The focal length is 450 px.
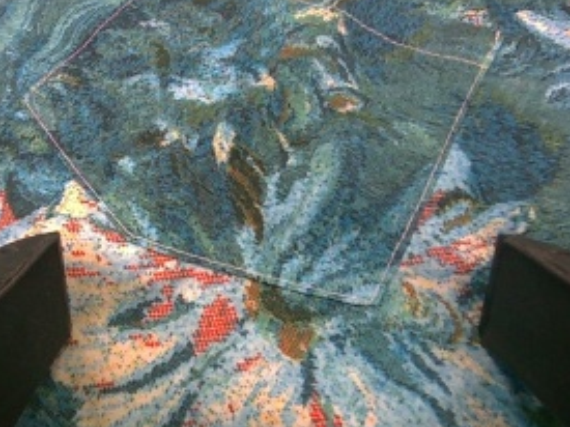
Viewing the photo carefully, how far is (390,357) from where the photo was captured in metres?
0.111

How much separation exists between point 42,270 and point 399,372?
8.2 cm

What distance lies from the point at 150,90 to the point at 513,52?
126 mm

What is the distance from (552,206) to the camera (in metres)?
0.117

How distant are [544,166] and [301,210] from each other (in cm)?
6.4

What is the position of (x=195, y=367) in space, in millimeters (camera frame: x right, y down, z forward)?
(-21, 37, 105)

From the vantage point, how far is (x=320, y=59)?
0.525 ft

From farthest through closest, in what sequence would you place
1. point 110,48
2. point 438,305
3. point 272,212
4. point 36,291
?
point 110,48, point 272,212, point 438,305, point 36,291

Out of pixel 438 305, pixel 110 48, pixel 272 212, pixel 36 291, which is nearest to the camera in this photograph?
pixel 36 291

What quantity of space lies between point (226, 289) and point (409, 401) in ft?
0.165

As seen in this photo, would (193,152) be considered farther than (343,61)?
No

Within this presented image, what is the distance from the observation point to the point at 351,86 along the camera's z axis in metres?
0.154

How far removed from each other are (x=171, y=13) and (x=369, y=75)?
77mm

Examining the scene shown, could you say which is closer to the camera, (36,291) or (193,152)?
(36,291)

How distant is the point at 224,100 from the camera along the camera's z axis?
0.146 m

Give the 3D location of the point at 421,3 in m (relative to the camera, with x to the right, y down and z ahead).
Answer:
(0.051, -0.080, 0.178)

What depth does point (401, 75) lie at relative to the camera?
0.523 feet

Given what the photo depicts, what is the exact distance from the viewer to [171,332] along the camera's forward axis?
10.8 cm

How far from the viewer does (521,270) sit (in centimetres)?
8.6

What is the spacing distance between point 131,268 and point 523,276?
8.8 centimetres

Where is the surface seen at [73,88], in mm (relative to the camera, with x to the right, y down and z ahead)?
(-70, -42, 143)

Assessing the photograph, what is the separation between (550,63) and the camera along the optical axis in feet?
0.546

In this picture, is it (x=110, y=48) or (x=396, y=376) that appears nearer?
(x=396, y=376)
